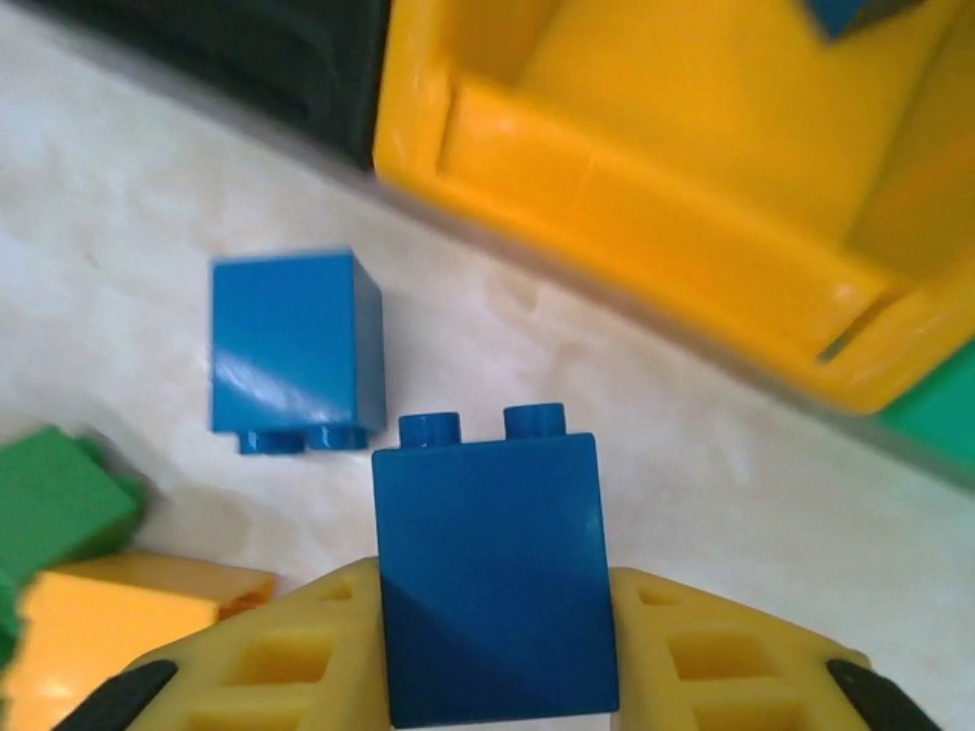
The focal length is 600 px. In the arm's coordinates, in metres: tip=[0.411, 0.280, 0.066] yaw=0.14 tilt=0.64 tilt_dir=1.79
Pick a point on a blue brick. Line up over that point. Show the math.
Blue brick: at (495, 571)
Spot straight below the gripper: (491, 598)
Offset right in the image ~ 0.001 m
Offset up in the image ~ 0.006 m
Image right, in the arm's axes = (cos(yaw), sin(yaw)) = (cos(0.14), sin(0.14)) = (0.990, 0.140)
Image up, in the arm's axes = (-sin(yaw), cos(yaw)) = (-0.140, 0.990)
Move = offset right * image right + offset up * image up = 0.001 * (0.990, 0.140) + 0.006 * (-0.140, 0.990) = (0.000, 0.006) m
New position = tip + move = (0.411, 0.280) + (0.000, 0.006) = (0.411, 0.286) m
Distance to move = sqrt(0.000**2 + 0.006**2) = 0.006 m
Already lined up (within 0.02 m)? 0.006 < 0.02, so yes
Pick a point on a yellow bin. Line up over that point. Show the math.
Yellow bin: at (640, 206)
Spot straight below the gripper: (491, 598)
Offset right in the image ~ 0.029 m
Offset up in the image ~ 0.072 m
Image right, in the arm's axes = (cos(yaw), sin(yaw)) = (cos(0.14), sin(0.14)) = (0.990, 0.140)
Image up, in the arm's axes = (-sin(yaw), cos(yaw)) = (-0.140, 0.990)
Move = offset right * image right + offset up * image up = 0.029 * (0.990, 0.140) + 0.072 * (-0.140, 0.990) = (0.019, 0.075) m
New position = tip + move = (0.411, 0.280) + (0.019, 0.075) = (0.430, 0.355) m
Distance to move = sqrt(0.019**2 + 0.075**2) = 0.077 m
Already lined up (within 0.02 m)? 0.077 >= 0.02, so no
